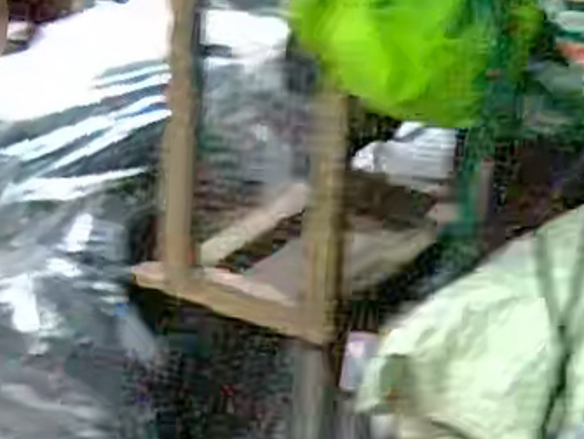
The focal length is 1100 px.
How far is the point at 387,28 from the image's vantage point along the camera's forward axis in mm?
850

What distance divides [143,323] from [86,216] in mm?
162

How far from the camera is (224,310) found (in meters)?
1.336

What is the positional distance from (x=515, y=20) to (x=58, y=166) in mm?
781

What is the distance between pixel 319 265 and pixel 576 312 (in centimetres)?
47.8

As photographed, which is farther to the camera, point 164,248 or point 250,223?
point 250,223

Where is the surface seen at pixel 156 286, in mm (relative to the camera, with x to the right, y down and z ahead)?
(-171, 85, 1393)

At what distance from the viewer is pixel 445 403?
3.023 ft

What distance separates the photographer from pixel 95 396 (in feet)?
4.557

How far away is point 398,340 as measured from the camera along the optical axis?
936mm

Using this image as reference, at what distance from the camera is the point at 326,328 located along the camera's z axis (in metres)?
1.290

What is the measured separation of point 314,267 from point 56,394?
39.5cm

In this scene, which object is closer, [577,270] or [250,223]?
[577,270]

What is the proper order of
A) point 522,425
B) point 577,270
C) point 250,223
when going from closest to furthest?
point 577,270, point 522,425, point 250,223

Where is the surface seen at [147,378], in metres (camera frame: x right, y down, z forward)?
(-0.186, 0.206, 1.423)

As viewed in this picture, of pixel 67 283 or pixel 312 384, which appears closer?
pixel 67 283

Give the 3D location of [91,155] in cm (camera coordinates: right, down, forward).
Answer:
(-26.4, -8.4, 145.6)

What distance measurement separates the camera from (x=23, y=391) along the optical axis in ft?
4.783

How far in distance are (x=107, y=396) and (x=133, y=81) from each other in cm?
44.2

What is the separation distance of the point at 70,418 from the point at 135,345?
12.3 centimetres

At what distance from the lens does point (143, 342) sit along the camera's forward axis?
4.649 feet

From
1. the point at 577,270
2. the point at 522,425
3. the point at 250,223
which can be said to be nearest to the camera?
the point at 577,270

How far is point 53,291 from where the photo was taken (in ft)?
4.563
